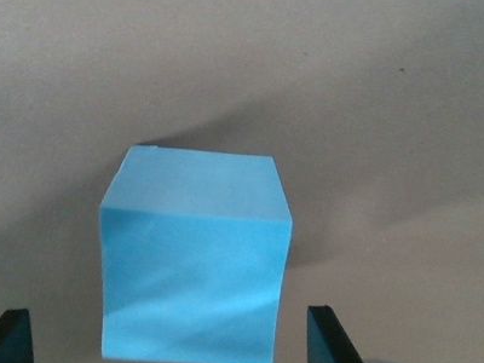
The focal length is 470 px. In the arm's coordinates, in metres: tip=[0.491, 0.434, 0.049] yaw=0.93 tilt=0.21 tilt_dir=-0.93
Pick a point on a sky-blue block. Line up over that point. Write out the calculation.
Sky-blue block: at (196, 223)
Going straight down, the gripper lands at: (170, 316)
Offset right in the image ≈ 0.011 m
Offset up in the image ≈ 0.043 m
Image right, in the arm's axes = (cos(yaw), sin(yaw)) = (cos(0.93), sin(0.93)) = (0.598, 0.802)
Image up, in the arm's axes = (-sin(yaw), cos(yaw)) = (-0.802, 0.598)
Move = offset right · image right + offset up · image up = 0.011 · (0.598, 0.802) + 0.043 · (-0.802, 0.598) = (-0.028, 0.035) m
Target = tip + move = (0.491, 0.434) + (-0.028, 0.035) = (0.463, 0.469) m
Distance to move = √((-0.028)² + 0.035²) = 0.045 m
Already lined up (within 0.02 m)? 0.045 ≥ 0.02, so no
